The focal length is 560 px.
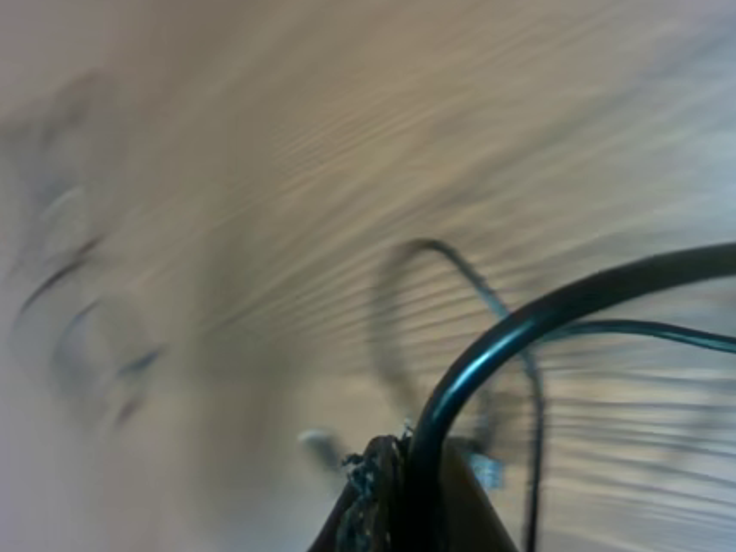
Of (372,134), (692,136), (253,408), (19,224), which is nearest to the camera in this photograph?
(692,136)

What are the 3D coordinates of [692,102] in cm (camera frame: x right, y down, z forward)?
(10.3, -5.5, 16.6)

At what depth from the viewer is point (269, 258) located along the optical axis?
1.206 feet

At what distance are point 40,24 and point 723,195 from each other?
63.3 centimetres

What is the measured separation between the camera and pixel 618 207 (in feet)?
0.624

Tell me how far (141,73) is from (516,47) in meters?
0.357

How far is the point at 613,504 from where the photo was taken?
21.1cm

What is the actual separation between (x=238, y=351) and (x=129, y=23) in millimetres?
280

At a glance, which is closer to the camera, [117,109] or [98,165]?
[117,109]

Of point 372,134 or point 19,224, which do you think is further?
point 19,224

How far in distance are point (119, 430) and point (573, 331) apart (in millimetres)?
596

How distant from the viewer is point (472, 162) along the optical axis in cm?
23.5

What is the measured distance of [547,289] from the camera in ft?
0.713

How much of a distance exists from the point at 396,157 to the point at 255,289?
6.40 inches

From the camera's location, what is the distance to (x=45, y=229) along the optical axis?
2.478 ft

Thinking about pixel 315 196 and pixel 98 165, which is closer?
pixel 315 196

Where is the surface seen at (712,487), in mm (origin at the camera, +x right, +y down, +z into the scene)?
(119, 73, 181)

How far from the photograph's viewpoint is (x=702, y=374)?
17.8cm

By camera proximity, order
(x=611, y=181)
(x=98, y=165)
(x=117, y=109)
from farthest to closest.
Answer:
1. (x=98, y=165)
2. (x=117, y=109)
3. (x=611, y=181)

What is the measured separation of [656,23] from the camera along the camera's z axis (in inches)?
6.70

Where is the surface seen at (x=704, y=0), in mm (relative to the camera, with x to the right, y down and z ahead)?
(103, -85, 159)

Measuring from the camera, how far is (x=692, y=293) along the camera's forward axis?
0.577 ft

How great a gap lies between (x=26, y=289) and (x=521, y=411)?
87.0 cm
